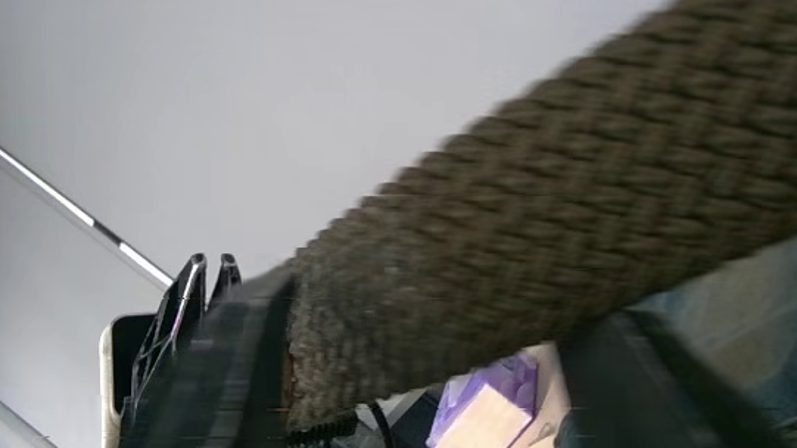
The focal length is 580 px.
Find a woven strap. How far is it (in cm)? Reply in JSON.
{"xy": [690, 145], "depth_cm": 7.1}
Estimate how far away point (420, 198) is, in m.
0.084
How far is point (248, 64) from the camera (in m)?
1.044
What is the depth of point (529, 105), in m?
0.080
